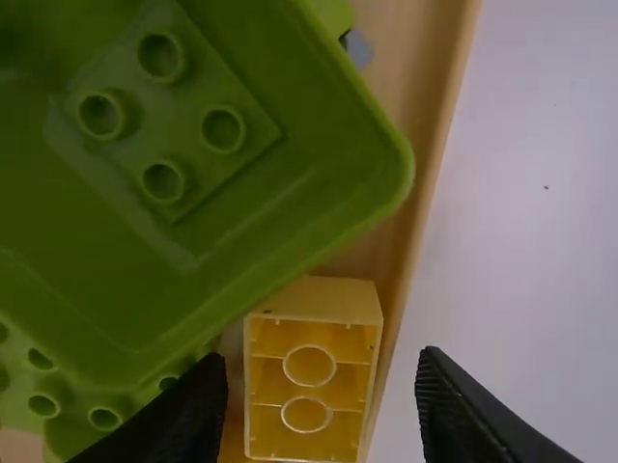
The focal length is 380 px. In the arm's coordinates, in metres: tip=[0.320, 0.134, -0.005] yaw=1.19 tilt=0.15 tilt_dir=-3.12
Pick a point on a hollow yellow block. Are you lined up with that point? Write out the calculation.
Hollow yellow block: pixel (314, 302)
Where the gripper would land: (319, 371)
Error right in the image ≈ -0.001 m
Error up in the image ≈ 0.018 m
Image right, in the arm's axes = (cos(yaw), sin(yaw)) = (cos(1.19), sin(1.19)) = (0.372, 0.928)
Image up, in the arm's axes = (-sin(yaw), cos(yaw)) = (-0.928, 0.372)
Move = error right · image right + error up · image up = -0.001 · (0.372, 0.928) + 0.018 · (-0.928, 0.372) = (-0.017, 0.006) m
Goal = tip + move = (0.320, 0.134) + (-0.017, 0.006) = (0.303, 0.140) m
Length of the move = √((-0.017)² + 0.006²) = 0.018 m
Lined up (within 0.02 m)? 0.018 < 0.02, so yes
